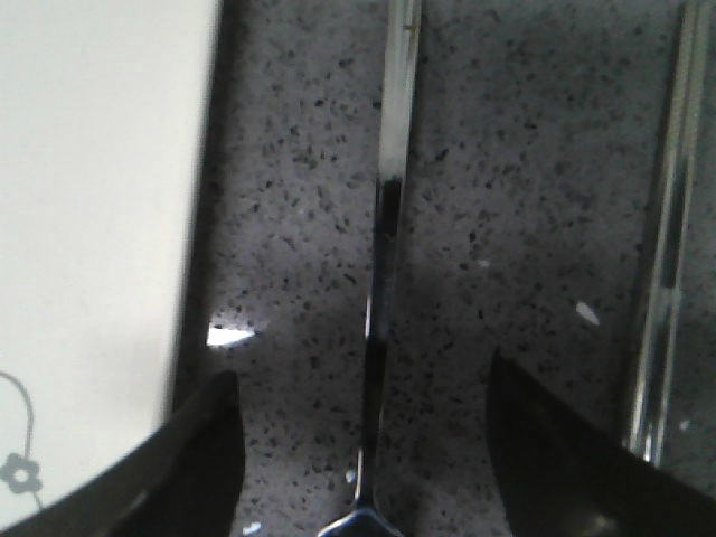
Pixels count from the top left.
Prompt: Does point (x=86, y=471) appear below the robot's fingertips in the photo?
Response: Yes.

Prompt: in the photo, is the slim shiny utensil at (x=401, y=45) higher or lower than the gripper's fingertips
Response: Higher.

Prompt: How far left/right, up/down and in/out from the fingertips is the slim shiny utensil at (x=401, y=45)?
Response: 0.009 m right, 0.071 m up, 0.059 m forward.

